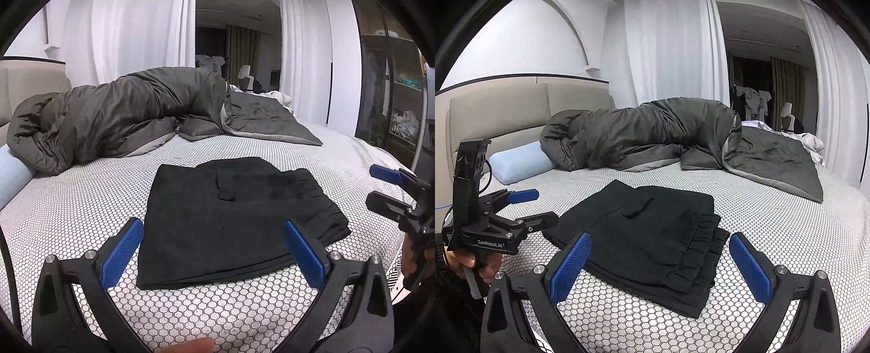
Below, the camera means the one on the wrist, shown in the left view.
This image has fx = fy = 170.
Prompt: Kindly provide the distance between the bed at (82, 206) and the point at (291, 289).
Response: 43.0 cm.

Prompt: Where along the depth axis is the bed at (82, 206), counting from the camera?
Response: 29.9 cm.

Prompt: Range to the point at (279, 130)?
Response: 75.5 cm.

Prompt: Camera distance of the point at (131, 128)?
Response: 62.1 cm.

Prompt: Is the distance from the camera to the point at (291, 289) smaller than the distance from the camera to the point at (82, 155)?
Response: Yes.

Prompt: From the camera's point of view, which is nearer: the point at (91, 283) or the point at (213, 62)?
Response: The point at (91, 283).

